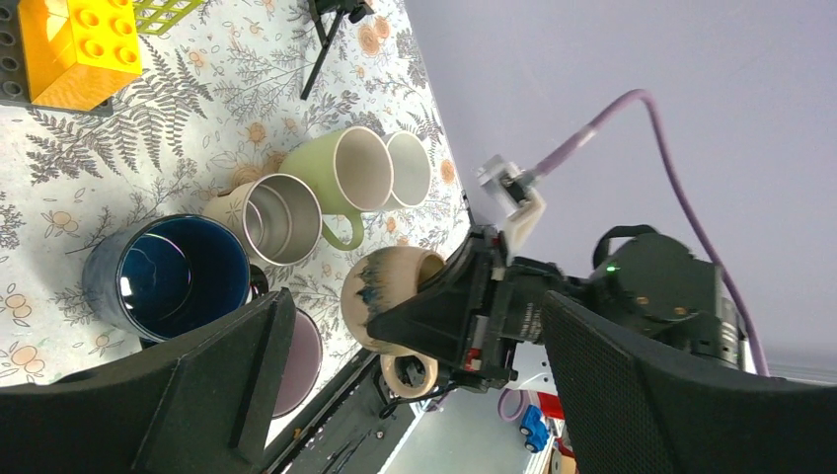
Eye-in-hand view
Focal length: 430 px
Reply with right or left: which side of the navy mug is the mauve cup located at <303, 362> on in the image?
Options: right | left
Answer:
right
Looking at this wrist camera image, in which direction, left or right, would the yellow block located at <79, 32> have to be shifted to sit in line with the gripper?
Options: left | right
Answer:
right
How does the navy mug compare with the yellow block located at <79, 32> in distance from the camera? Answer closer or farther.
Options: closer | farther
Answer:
farther
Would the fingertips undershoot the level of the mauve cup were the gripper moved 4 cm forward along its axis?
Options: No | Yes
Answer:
Yes
